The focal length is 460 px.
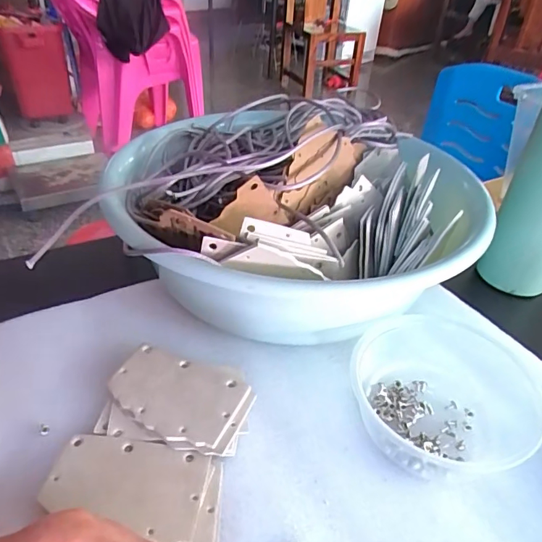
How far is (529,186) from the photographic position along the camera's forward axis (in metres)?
0.40

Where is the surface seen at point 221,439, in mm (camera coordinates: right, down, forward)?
(-29, 100, 275)

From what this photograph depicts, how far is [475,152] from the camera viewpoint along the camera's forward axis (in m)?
1.12

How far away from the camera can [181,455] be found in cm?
27.0

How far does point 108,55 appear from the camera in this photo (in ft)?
6.62

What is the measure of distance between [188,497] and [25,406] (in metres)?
0.13

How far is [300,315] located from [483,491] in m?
0.15

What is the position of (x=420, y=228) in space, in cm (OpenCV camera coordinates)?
(10.9, -3.1, 33.6)

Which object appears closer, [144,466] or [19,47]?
[144,466]

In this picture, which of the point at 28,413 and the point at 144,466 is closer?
the point at 144,466

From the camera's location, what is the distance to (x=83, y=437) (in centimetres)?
27.5

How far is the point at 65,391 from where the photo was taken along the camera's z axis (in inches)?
12.08

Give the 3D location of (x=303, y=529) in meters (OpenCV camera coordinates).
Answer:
(0.018, 0.140, 0.251)

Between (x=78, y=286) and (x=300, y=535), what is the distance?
0.26 meters

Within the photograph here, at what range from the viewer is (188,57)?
80.92 inches

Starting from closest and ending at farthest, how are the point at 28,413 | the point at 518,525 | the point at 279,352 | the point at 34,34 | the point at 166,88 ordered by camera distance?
the point at 518,525, the point at 28,413, the point at 279,352, the point at 34,34, the point at 166,88

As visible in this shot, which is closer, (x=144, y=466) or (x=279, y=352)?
(x=144, y=466)

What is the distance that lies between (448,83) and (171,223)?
37.76 inches

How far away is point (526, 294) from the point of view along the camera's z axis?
17.24 inches

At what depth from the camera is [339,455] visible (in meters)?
0.29

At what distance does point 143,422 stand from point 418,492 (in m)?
0.17

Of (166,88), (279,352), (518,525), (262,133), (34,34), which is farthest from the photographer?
(166,88)

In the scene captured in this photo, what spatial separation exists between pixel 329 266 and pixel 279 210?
6.2cm
